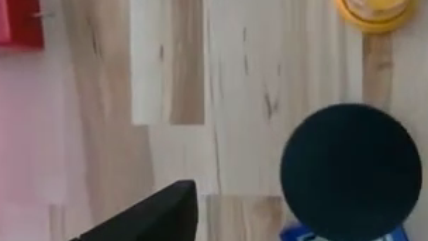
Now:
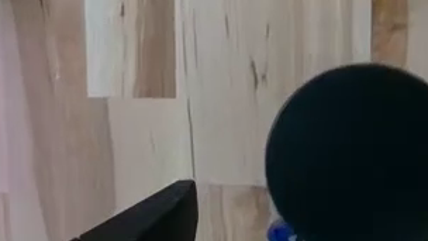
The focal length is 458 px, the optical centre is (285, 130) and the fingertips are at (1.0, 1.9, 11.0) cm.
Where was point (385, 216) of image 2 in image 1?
[361, 211]
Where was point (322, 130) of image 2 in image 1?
[317, 151]
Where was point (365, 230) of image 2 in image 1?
[348, 221]
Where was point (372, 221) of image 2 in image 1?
[352, 215]
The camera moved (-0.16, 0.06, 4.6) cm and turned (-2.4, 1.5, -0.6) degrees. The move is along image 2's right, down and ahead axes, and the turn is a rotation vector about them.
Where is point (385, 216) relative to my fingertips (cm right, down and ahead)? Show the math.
Same point in image 1: (361, 211)
Lens distortion: small
Corrected for the turn = (361, 211) rotated by (2.4, -1.5, 0.6) degrees = (348, 192)
Disparity in x = 348 − 385 = -37 px
Pixels from centre = 348 − 285 = 63 px
Depth = (focal length × move right − pixels from centre × move ahead) ÷ disparity = (458 × (-0.16) − 63 × 4.6) ÷ (-37) = (-73.28 − 289.8) ÷ (-37) = -363.08 ÷ (-37) = 9.8 cm
Right of the camera = (x − centre x) × depth ÷ focal length = (385 − 285) × 9.8 ÷ 458 = 2.1 cm
Down from the camera = (y − centre y) × depth ÷ focal length = (216 − 130) × 9.8 ÷ 458 = 1.8 cm
From the fingertips = (right, down, depth) − fingertips = (2.1, 1.8, 9.8) − (1.0, 1.9, 11.0) = (1.1, -0.1, -1.2) cm
Between the fingers? yes
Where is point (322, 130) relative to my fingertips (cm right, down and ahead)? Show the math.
Same point in image 1: (317, 151)
Lens distortion: small
Corrected for the turn = (317, 151) rotated by (2.4, -1.5, 0.6) degrees = (305, 132)
Disparity in x = 305 − 322 = -17 px
Pixels from centre = 305 − 285 = 20 px
Depth = (focal length × move right − pixels from centre × move ahead) ÷ disparity = (458 × (-0.16) − 20 × 4.6) ÷ (-17) = (-73.28 − 92) ÷ (-17) = -165.28 ÷ (-17) = 9.7 cm
Right of the camera = (x − centre x) × depth ÷ focal length = (322 − 285) × 9.7 ÷ 458 = 0.8 cm
Down from the camera = (y − centre y) × depth ÷ focal length = (130 − 130) × 9.7 ÷ 458 = 0.0 cm
From the fingertips = (right, down, depth) − fingertips = (0.8, 0.0, 9.7) − (1.0, 1.9, 11.0) = (-0.2, -1.9, -1.3) cm
Between the fingers? no
